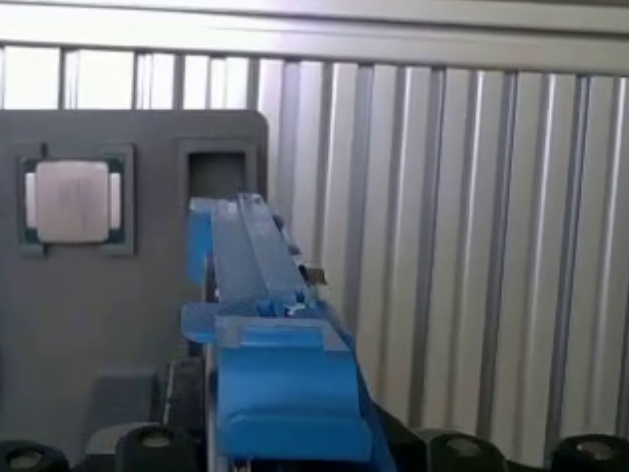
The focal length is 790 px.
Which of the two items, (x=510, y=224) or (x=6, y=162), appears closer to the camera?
(x=6, y=162)

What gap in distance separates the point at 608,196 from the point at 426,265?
10.9 cm

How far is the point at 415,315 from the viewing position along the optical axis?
0.458m

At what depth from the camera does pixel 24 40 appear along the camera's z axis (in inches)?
15.65

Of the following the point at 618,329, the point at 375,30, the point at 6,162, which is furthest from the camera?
the point at 618,329

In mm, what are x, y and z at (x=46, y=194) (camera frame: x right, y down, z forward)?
(-139, -21, 397)

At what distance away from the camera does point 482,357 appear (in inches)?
18.49

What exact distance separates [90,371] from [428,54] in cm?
25.3

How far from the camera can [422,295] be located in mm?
460

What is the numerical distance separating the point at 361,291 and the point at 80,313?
154mm

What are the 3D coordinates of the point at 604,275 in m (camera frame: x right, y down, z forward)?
(0.160, 0.021, 0.474)

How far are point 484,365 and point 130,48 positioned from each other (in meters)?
0.265

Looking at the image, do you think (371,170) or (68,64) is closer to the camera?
(68,64)

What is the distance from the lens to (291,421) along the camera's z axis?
0.113m

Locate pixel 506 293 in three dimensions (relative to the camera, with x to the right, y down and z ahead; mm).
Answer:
(105, 31, 465)

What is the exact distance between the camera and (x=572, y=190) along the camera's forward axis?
0.468 m

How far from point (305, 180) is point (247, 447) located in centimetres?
33.1

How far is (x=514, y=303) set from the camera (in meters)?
0.466

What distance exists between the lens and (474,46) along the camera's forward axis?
1.456ft

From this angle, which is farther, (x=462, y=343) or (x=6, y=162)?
(x=462, y=343)

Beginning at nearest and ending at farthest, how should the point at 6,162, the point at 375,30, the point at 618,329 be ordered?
the point at 6,162, the point at 375,30, the point at 618,329

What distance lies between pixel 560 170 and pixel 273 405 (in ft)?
1.235

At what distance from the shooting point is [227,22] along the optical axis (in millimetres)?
417
